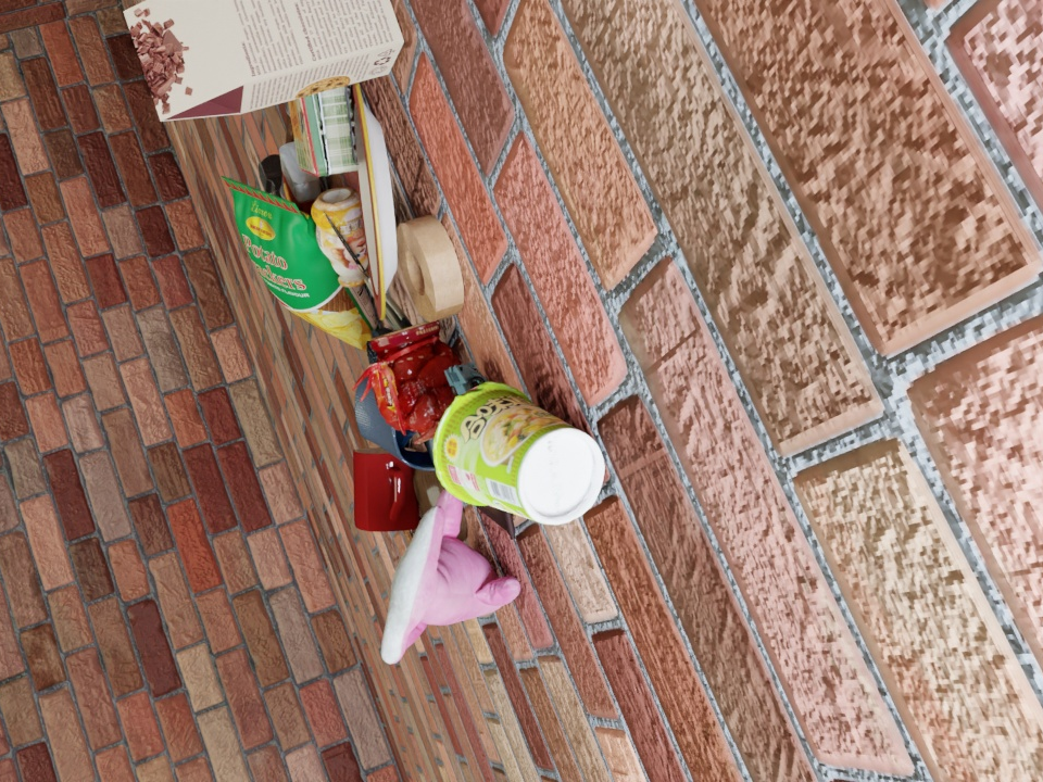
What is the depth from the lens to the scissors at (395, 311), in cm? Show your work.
Opposite edges: (328, 218), (409, 326)
Real size parallel to the image plane ≈ 14.5 cm
Size in the image = √((409 - 328)² + (326 - 218)²) = 135 px
Focal length ≈ 1000 px
Depth = focal length × real size / size in the image = 1000 × 14.5 / 135 = 107.4 cm
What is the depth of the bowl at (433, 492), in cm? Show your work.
Opposite edges: (416, 471), (465, 541)
Real size parallel to the image plane ≈ 10.3 cm
Size in the image = √((465 - 416)² + (541 - 471)²) = 85 px
Depth = focal length × real size / size in the image = 1000 × 10.3 / 85 = 121.2 cm
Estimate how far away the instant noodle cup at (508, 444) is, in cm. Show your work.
Opposite edges: (441, 416), (590, 508)
Real size parallel to the image plane ≈ 12.9 cm
Size in the image = √((590 - 441)² + (508 - 416)²) = 175 px
Depth = focal length × real size / size in the image = 1000 × 12.9 / 175 = 73.7 cm
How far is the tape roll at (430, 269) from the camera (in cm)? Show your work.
Opposite edges: (413, 219), (445, 318)
Real size parallel to the image plane ≈ 9.5 cm
Size in the image = √((445 - 413)² + (318 - 219)²) = 104 px
Depth = focal length × real size / size in the image = 1000 × 9.5 / 104 = 91.3 cm
